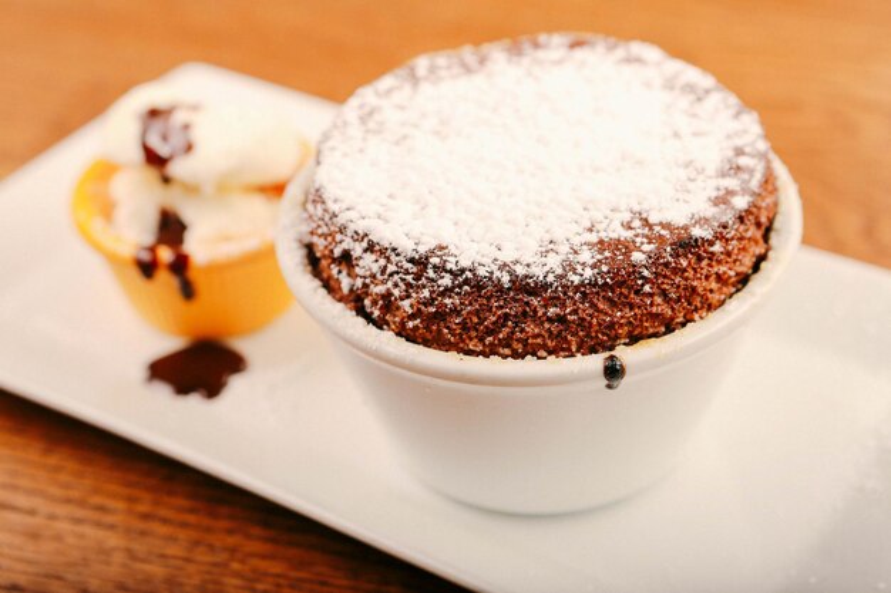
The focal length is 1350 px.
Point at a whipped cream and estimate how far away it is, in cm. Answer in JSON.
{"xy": [197, 169], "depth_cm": 30.7}
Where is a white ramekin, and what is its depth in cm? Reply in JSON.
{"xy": [538, 401], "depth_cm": 24.2}
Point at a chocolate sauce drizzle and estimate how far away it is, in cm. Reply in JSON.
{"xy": [198, 369], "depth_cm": 31.1}
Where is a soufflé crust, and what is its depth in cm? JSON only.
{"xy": [538, 196], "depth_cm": 24.9}
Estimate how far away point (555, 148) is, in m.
0.259
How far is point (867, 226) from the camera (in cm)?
33.5
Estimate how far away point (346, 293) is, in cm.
25.2
